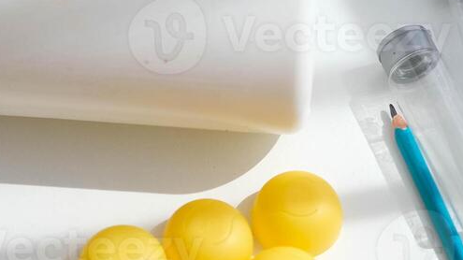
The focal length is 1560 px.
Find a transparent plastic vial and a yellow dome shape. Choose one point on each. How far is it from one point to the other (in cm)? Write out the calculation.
Transparent plastic vial: pixel (447, 131), depth ≈ 61.3 cm
Yellow dome shape: pixel (296, 212), depth ≈ 57.5 cm
Offset across the image ≈ 6.9 cm
Depth offset = 61.3 - 57.5 = 3.8 cm
Total distance = √(offset across the image² + depth offset²) = √(6.9² + 3.8²) = 7.9 cm
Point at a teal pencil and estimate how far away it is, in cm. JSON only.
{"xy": [451, 238], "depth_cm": 58.5}
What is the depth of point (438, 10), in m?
0.638
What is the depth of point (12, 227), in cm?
58.9
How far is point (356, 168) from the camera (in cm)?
60.5
